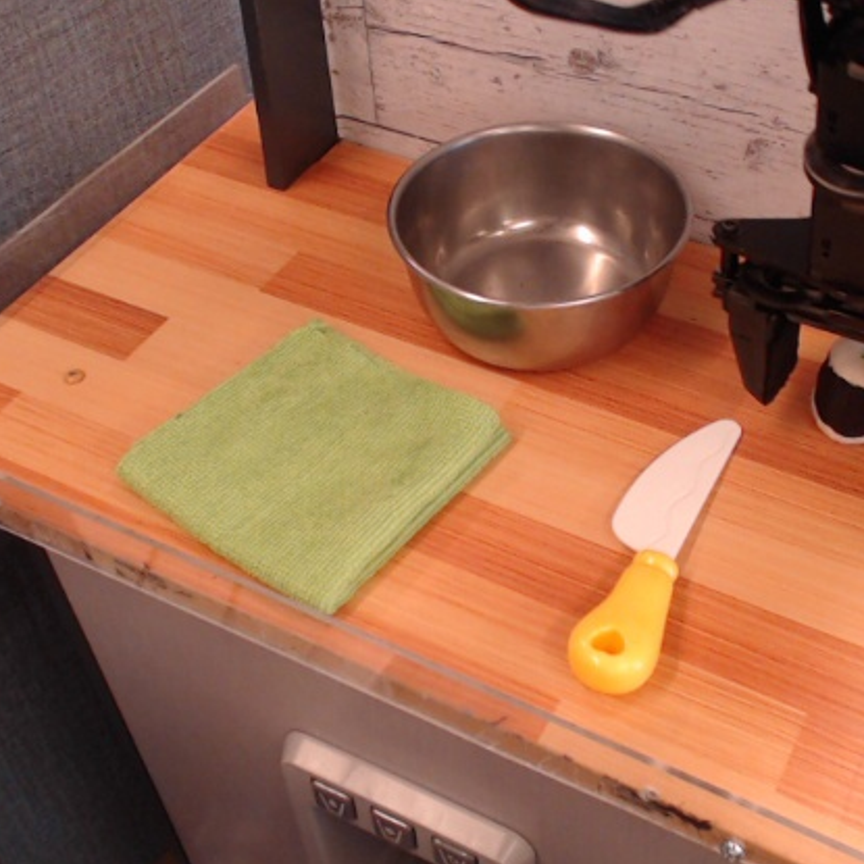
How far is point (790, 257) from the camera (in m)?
0.411
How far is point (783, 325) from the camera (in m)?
0.445
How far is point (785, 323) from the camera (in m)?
0.445
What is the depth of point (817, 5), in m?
0.347
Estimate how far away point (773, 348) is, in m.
0.440
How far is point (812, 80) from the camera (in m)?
0.366
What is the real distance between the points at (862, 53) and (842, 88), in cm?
1.1
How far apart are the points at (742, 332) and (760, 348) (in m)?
0.009
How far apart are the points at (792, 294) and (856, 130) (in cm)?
8.0
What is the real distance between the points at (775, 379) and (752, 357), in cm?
2.0
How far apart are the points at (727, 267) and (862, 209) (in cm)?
6.8
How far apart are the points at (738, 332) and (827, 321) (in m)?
0.031
